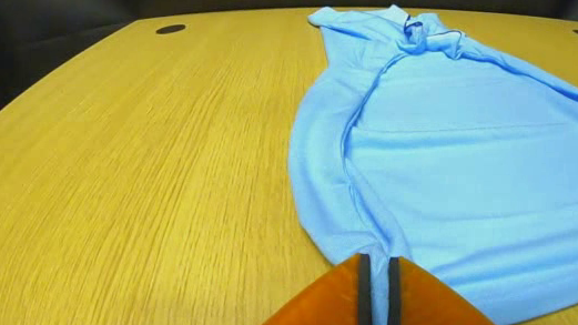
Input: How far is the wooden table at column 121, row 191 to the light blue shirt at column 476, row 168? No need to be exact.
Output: Approximately 236 millimeters.
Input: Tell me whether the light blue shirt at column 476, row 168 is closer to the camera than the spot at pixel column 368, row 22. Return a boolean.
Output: True
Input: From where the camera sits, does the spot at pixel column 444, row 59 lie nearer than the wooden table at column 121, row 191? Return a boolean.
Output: False
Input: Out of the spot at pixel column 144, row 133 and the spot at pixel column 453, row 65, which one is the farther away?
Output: The spot at pixel column 453, row 65, I'd say.
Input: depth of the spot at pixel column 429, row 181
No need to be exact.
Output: About 206 millimeters from the camera.
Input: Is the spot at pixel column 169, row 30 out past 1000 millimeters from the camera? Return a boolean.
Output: False
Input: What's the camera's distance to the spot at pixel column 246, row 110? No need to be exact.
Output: It's 297 millimeters away.
